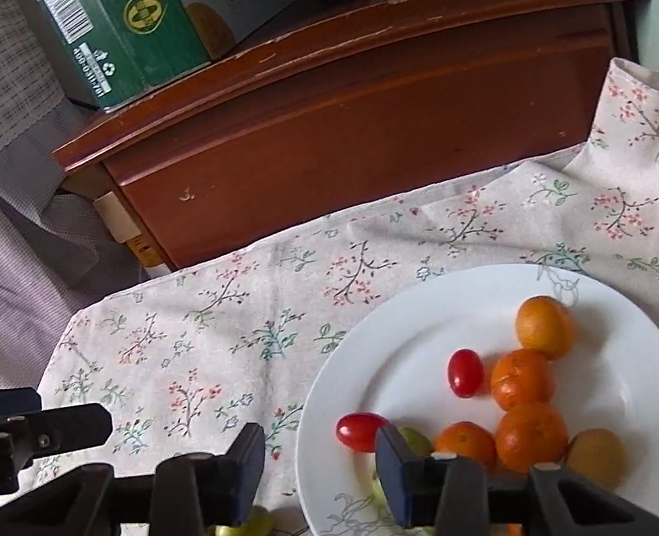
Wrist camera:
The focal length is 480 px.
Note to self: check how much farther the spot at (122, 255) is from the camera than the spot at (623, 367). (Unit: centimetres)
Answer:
43.3 cm
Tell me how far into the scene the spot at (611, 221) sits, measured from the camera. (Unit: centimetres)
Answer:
29.1 cm
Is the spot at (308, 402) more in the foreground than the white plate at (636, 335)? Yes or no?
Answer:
No
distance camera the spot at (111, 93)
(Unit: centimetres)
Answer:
33.5 cm
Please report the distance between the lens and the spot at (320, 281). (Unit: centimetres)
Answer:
35.3 cm
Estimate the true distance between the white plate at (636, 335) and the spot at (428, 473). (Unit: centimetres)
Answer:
18.5 cm
